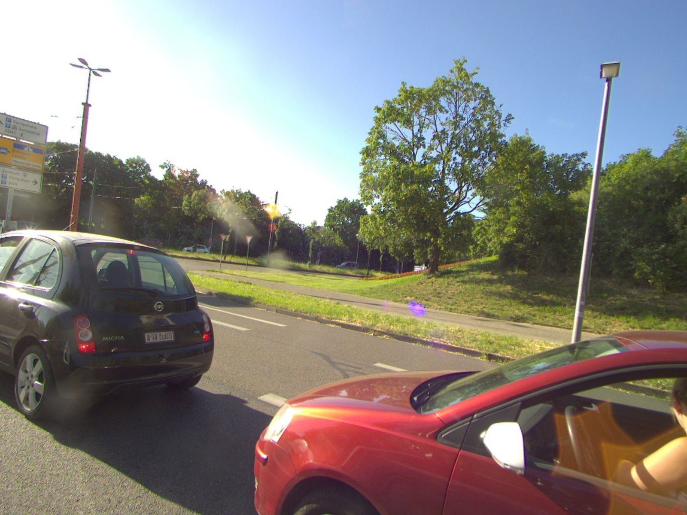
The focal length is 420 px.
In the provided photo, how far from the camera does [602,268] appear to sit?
19.2 metres

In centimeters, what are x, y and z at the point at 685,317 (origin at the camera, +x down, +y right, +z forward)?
(202, 1189, 1520)

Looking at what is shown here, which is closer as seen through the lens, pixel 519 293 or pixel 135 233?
pixel 519 293

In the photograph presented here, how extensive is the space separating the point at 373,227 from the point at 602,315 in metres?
10.8

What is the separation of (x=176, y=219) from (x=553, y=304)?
67201 mm

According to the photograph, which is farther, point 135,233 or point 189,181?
point 189,181

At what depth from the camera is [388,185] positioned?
2046 centimetres

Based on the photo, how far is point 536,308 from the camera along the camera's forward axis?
17.1 m

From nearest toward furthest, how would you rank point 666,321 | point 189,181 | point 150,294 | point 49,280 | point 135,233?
point 150,294 < point 49,280 < point 666,321 < point 135,233 < point 189,181

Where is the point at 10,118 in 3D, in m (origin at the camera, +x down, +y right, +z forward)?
(-6.24, -15.52, 19.33)

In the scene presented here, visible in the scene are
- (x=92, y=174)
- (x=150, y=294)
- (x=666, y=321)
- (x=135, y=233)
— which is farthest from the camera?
(x=135, y=233)

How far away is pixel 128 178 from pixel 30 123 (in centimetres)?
4902

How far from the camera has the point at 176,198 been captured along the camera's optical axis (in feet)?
245

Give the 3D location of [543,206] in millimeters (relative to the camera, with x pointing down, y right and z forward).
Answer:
(-2385, 9736, 21106)

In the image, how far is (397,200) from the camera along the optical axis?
2014cm

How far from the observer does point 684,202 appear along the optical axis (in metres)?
19.3

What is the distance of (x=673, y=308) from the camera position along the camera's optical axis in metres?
15.8

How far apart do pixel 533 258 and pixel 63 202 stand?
2544 inches

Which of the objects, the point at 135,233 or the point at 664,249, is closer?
the point at 664,249

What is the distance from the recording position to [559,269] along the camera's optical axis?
2030 centimetres

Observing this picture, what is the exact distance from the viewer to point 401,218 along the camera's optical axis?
20.3 meters

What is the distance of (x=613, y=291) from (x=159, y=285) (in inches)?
745

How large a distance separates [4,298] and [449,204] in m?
19.2
